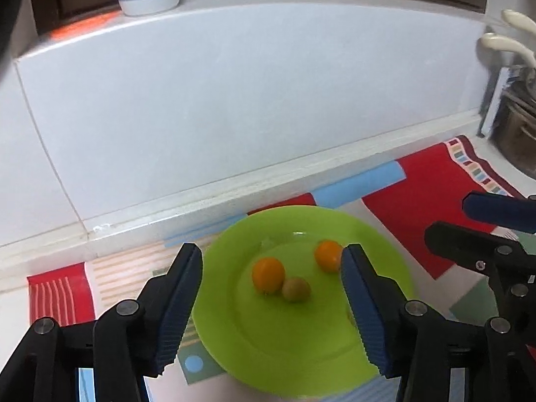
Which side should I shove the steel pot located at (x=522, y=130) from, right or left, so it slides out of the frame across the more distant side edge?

right

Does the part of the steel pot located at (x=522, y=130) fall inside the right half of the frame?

yes

